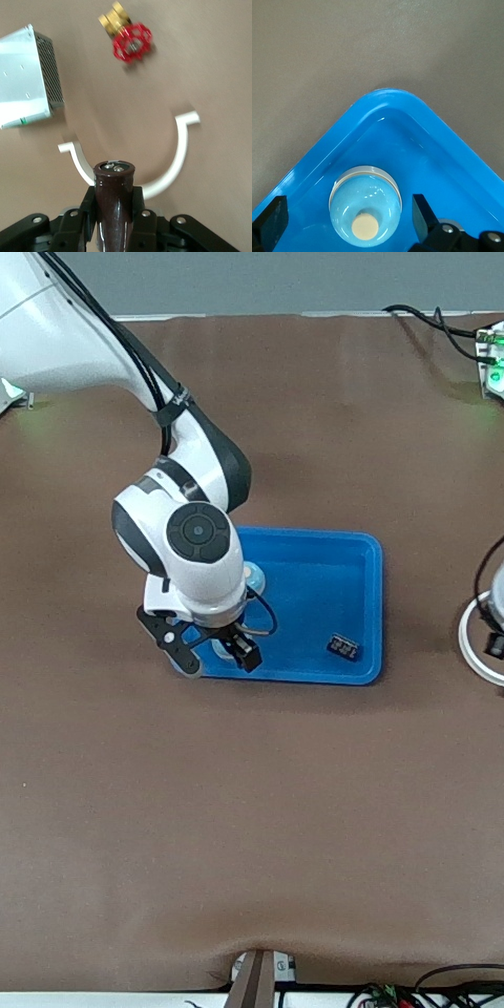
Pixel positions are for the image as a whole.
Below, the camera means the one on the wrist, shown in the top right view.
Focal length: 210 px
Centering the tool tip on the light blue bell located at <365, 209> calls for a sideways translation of 12 mm right.
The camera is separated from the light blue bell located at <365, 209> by 157 mm.
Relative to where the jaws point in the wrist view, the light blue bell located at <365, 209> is 4 mm down.
